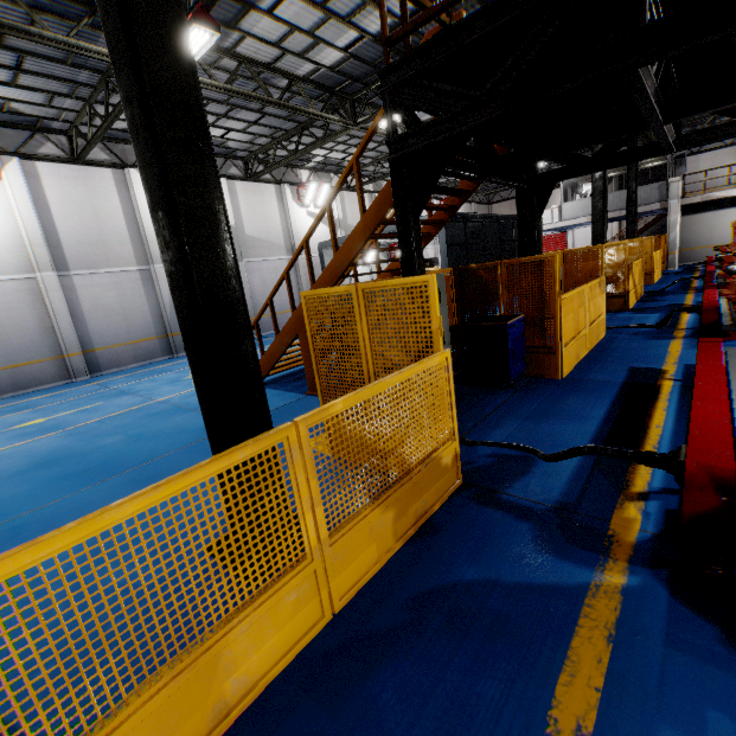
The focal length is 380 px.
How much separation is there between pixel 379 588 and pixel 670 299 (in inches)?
622

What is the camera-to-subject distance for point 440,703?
6.85 feet

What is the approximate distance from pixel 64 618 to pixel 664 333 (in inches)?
460

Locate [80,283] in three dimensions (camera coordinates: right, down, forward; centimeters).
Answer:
(-1122, -328, 1467)

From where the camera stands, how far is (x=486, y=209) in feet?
136

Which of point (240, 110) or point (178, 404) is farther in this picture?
point (240, 110)

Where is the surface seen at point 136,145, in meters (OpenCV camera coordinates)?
(-1.68, -1.62, 2.75)

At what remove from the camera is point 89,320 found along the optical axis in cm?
1495

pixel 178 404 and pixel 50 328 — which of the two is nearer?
pixel 178 404

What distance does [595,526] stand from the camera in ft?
10.6

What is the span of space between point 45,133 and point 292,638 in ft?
62.3

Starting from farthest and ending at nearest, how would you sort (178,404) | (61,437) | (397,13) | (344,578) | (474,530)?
(397,13), (178,404), (61,437), (474,530), (344,578)

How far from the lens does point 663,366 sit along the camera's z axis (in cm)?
688

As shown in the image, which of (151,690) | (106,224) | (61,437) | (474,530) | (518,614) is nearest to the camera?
(151,690)

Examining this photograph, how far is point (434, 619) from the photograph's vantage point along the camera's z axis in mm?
2590

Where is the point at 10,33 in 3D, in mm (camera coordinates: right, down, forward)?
(-7176, -6698, 7544)

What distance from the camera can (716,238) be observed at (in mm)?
25224

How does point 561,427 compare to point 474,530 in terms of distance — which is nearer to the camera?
point 474,530

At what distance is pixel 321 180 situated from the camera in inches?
932

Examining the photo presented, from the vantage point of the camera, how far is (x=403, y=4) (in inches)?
147

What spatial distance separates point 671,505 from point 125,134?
20135 mm

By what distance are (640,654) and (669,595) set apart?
56cm

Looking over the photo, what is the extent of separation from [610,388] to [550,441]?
90.4 inches
